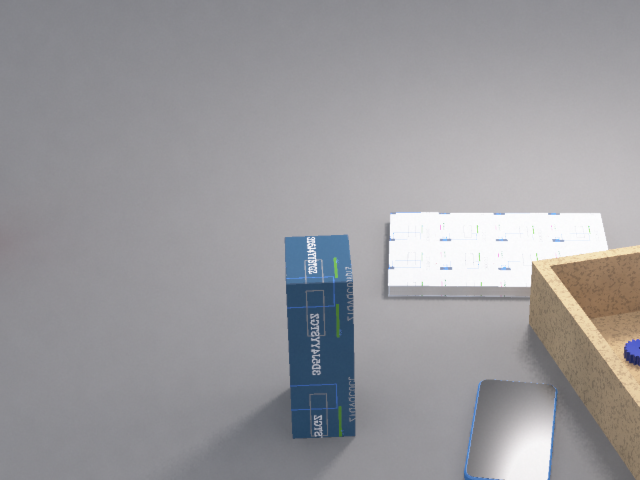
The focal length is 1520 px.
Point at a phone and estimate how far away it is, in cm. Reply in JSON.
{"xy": [511, 431], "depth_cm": 140.8}
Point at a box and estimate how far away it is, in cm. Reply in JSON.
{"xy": [320, 336], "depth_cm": 136.5}
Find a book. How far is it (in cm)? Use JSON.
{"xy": [482, 250], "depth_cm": 169.2}
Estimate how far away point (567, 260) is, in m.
1.547
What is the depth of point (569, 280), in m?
1.553
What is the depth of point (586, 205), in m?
1.807
